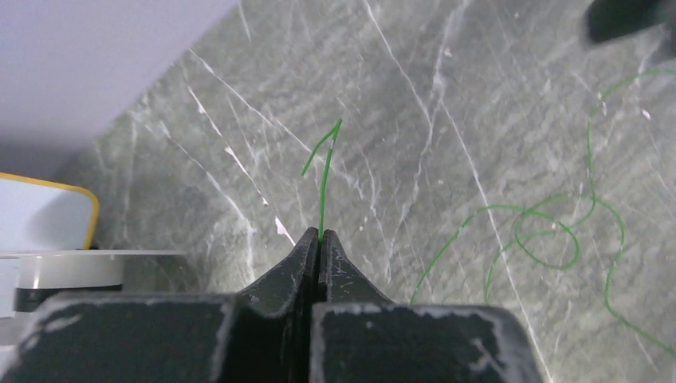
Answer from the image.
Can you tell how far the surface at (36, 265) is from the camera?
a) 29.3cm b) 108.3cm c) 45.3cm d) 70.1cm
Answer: a
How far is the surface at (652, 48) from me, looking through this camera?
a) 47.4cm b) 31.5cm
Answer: b
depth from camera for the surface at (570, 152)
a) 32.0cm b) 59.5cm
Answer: a
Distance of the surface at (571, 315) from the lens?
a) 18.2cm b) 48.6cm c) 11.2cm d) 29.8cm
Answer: d
